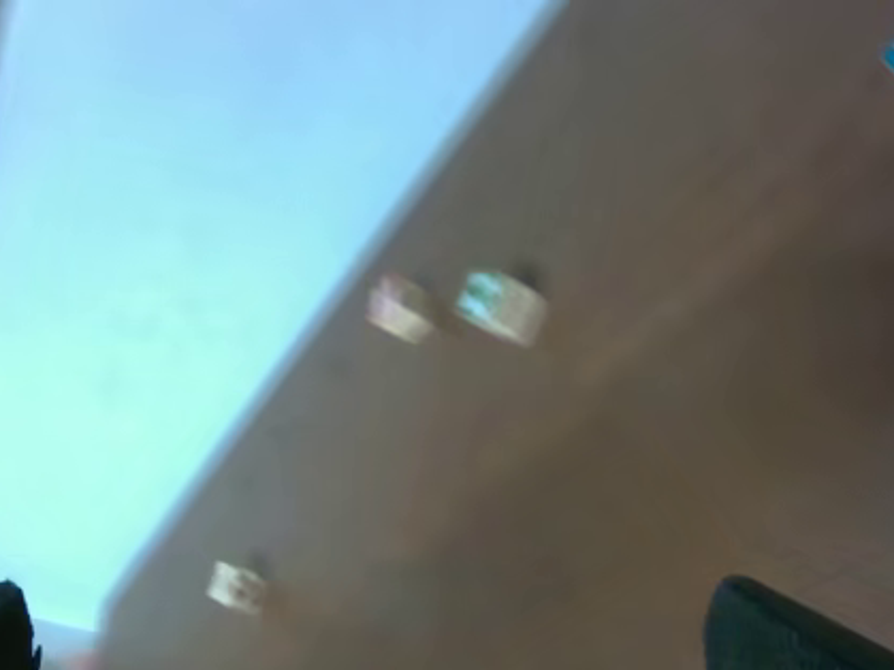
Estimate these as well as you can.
Measured across, the block at [500, 306] comes to 3 cm.
Lengthwise, the block at [500, 306] comes in at around 5 cm.
The range from the camera to the block at [500, 306] is 39 cm.
